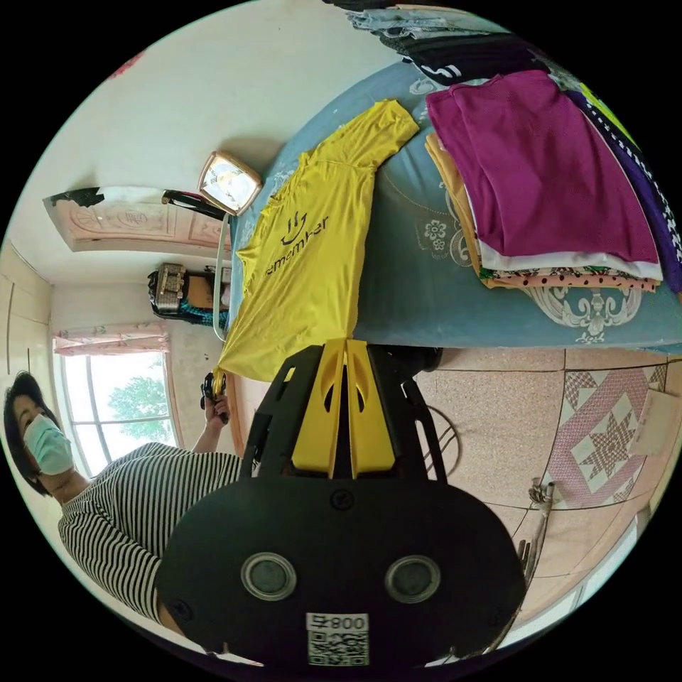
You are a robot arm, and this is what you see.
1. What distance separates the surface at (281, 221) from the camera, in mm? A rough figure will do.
625 millimetres
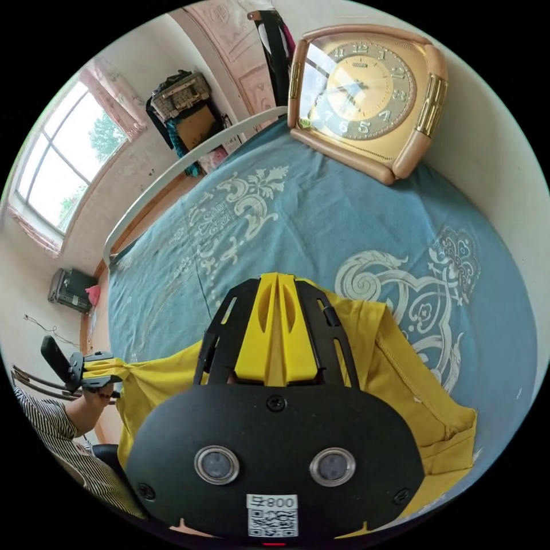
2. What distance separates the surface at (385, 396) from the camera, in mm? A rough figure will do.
128 millimetres
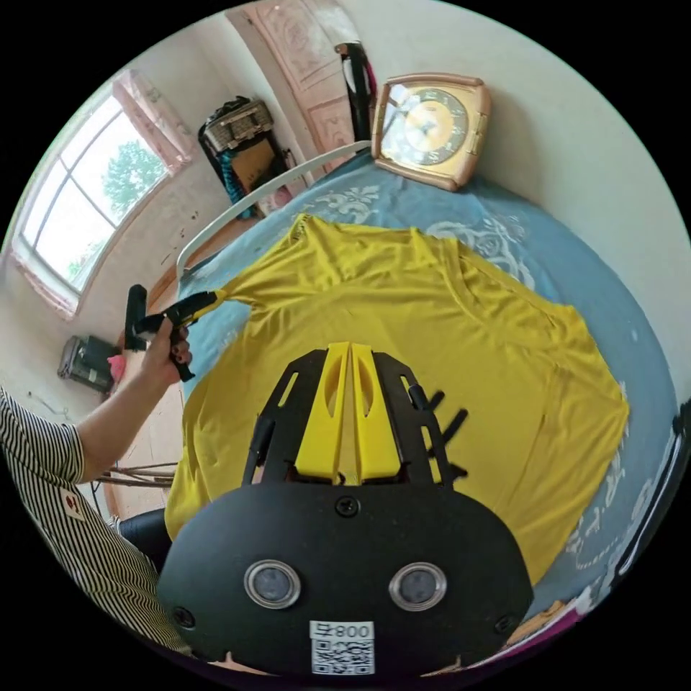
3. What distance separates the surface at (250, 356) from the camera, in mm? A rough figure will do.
327 millimetres
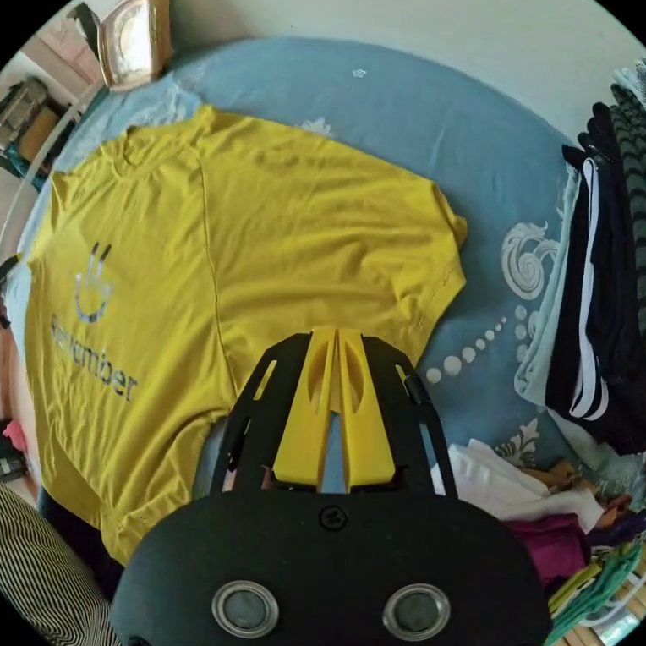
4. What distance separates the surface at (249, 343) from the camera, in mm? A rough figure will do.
219 millimetres
